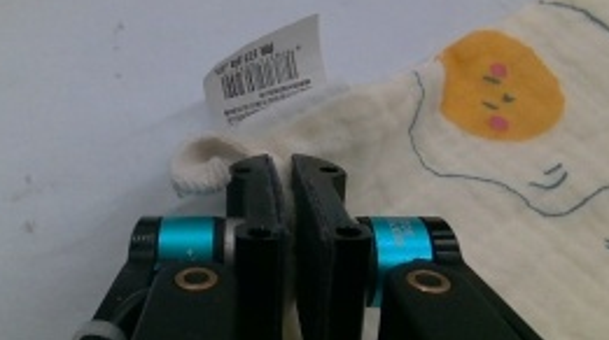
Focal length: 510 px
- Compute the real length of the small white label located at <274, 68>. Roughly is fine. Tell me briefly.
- around 3 cm
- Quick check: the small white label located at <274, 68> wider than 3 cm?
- No.
